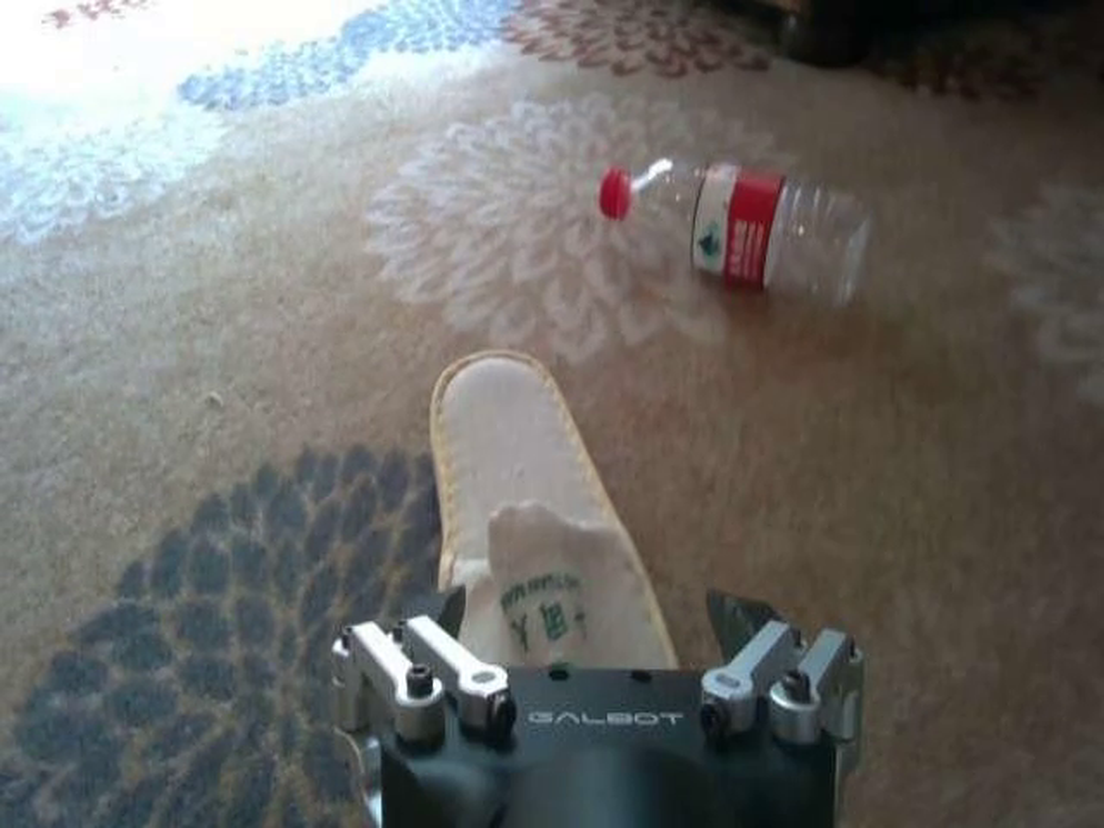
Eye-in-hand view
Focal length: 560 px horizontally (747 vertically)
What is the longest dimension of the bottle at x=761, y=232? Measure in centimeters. 21.6 cm.
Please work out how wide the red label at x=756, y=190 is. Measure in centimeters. 3.0 cm.
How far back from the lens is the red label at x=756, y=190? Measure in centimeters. 42.8 cm.
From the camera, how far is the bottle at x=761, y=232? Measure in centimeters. 42.4 cm.
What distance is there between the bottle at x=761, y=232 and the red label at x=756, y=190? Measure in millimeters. 25 mm.
